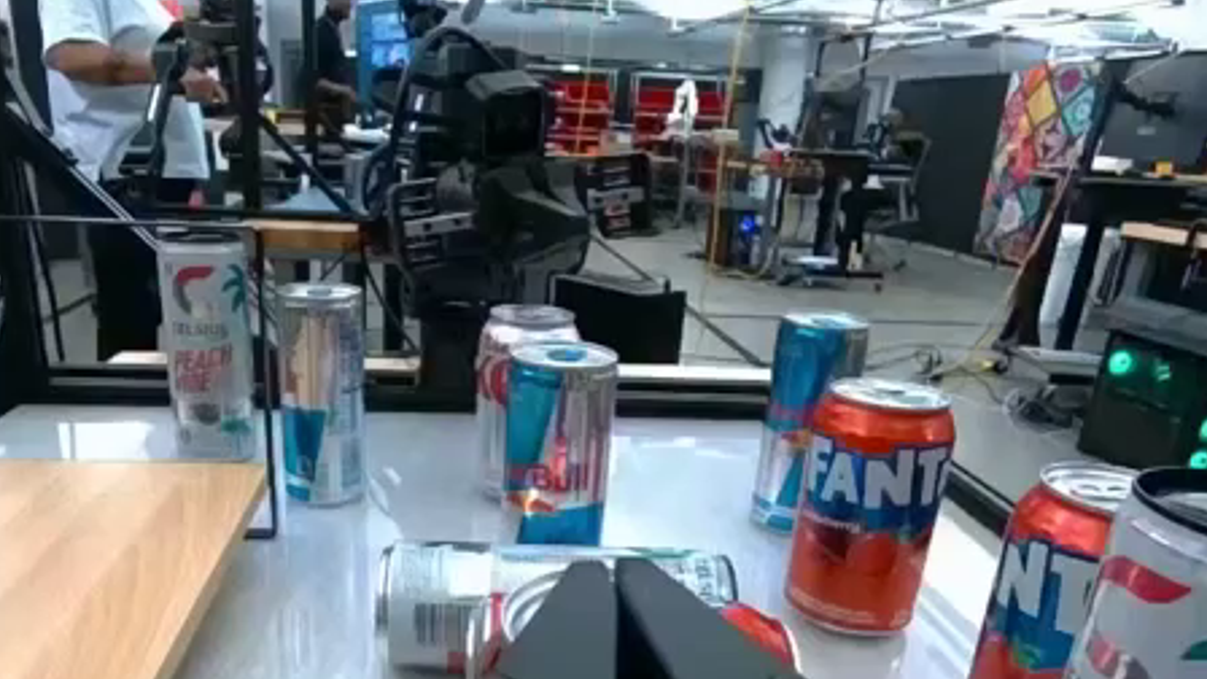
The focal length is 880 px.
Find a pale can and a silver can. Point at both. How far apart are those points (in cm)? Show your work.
Pale can: at (203, 262), depth: about 43.7 cm
Silver can: at (321, 305), depth: about 51.4 cm
Difference in the image plane: about 4.2 cm
Depth difference = 51.4 - 43.7 = 7.7 cm
Straight-line distance = sqrt(difference in the image plane^2 + depth difference^2) = sqrt(4.2^2 + 7.7^2) = 8.8 cm
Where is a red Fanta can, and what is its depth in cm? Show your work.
Pixel: (879, 456)
Edges: (849, 633), (891, 380)
Apparent size = sqrt((891 - 849)^2 + (633 - 380)^2) = 256 px
Physical size: about 12.6 cm
Distance from the camera = focal length * physical size / apparent size = 880 * 12.6 / 256 = 43.3 cm
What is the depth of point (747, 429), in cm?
77.7
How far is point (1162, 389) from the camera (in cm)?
315.7
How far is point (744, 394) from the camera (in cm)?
85.2
